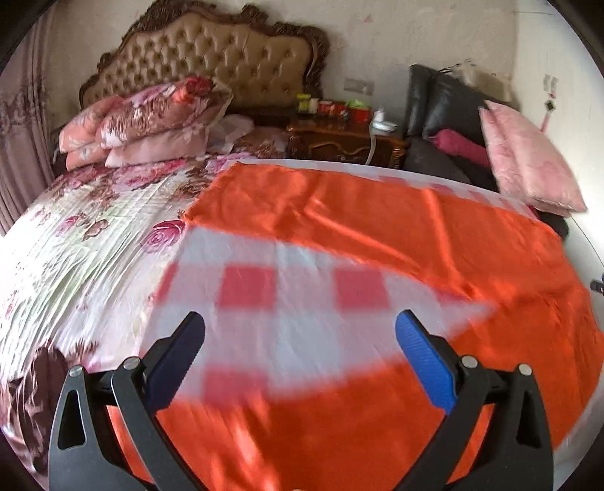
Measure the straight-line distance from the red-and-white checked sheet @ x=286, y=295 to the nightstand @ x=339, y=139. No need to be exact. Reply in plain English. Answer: ~94 centimeters
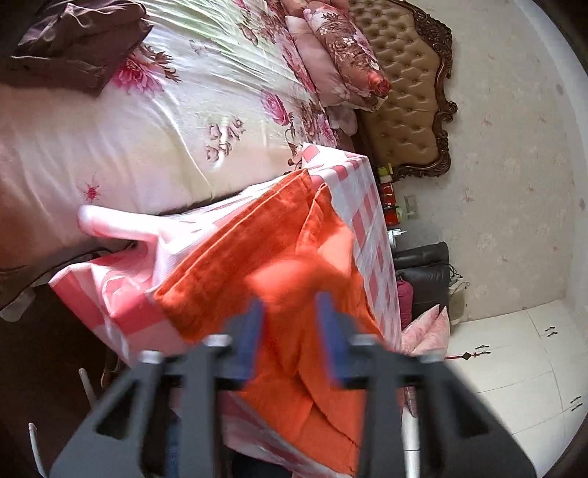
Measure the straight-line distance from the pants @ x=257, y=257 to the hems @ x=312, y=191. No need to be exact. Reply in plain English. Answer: ~11 centimeters
